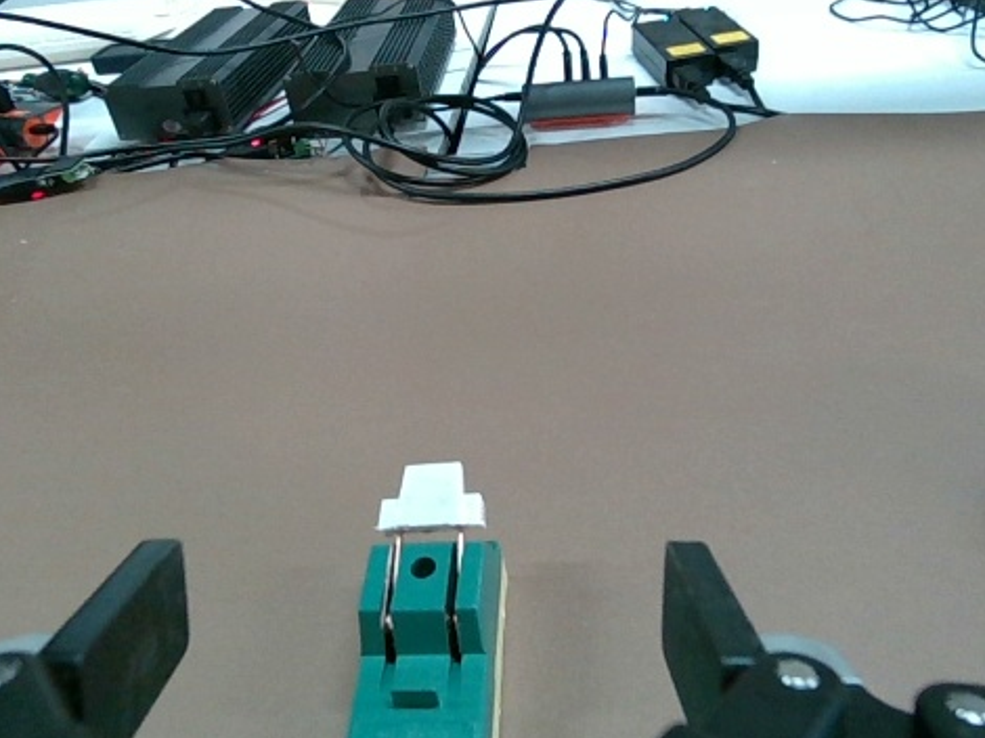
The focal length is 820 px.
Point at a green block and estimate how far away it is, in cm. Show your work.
Pixel: (424, 709)
Endpoints: (361, 659), (497, 666)
Apparent size = sqrt((497 - 361)^2 + (666 - 659)^2) = 136 px
True size: about 4.5 cm
Depth = focal length * true size / apparent size = 820 * 4.5 / 136 = 27.1 cm
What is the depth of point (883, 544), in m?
0.313
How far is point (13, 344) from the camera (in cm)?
50.3
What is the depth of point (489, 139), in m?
0.663
